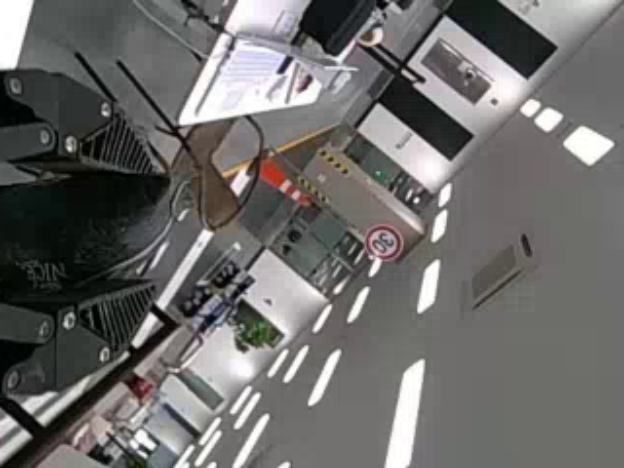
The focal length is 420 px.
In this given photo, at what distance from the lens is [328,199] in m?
8.145

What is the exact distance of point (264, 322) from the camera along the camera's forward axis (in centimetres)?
993.2

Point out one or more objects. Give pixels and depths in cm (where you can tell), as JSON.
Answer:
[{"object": "orange cone", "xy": [281, 180]}, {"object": "black package", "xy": [55, 229], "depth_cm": 16.0}, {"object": "round sign", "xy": [383, 242]}]

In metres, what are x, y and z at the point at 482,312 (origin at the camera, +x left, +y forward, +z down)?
(-1.540, 3.888, 0.716)

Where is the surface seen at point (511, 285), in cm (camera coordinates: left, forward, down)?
(-175.0, 377.6, 45.4)

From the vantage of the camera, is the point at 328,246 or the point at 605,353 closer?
the point at 605,353

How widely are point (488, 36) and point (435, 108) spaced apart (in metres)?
1.591

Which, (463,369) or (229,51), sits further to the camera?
(463,369)

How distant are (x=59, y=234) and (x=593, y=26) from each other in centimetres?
981.1

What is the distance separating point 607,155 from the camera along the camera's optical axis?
405.4 cm

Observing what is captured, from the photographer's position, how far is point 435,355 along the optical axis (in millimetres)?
4080

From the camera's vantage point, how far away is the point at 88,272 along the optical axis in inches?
6.46

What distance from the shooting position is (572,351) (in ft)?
8.390

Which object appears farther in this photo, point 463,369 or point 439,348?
point 439,348

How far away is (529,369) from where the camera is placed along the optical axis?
2782 mm

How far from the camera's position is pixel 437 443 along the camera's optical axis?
3025 mm

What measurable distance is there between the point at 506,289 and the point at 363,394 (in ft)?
6.827

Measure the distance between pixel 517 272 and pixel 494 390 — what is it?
4.207 feet
